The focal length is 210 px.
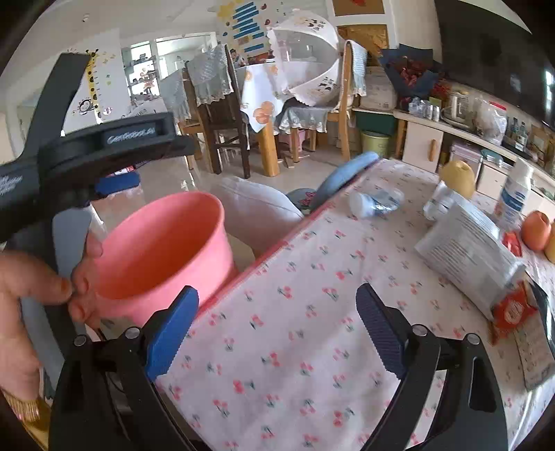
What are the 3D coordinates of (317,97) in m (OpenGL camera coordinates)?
(0.242, 0.829, -1.136)

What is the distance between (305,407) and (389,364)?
0.350 ft

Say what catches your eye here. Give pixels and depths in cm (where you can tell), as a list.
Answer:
- large white packet (465, 253)
- crumpled plastic wrapper (376, 203): 27.4 cm
- red wrapper (512, 312)
- flowered tablecloth (278, 347): 17.1 cm
- grey cushion (257, 212): 36.2 cm
- bucket (167, 250): 34.8 cm

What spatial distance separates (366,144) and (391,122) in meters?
0.259

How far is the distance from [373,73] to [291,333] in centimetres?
163.3

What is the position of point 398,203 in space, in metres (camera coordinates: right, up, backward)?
(0.179, 0.040, -0.285)

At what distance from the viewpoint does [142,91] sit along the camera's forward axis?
2.608 meters

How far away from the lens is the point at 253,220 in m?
0.371

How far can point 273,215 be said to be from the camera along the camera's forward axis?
340 millimetres

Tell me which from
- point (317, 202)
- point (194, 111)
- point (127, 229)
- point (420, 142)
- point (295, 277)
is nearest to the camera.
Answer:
point (295, 277)

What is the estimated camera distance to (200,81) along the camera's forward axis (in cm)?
104.9

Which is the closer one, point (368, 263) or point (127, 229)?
point (368, 263)

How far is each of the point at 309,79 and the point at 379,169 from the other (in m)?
1.041

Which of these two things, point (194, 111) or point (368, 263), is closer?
point (368, 263)

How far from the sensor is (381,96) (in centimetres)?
113.7

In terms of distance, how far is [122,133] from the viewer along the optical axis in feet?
0.256

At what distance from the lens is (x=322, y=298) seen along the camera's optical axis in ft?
0.676

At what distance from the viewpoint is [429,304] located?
17.5 cm
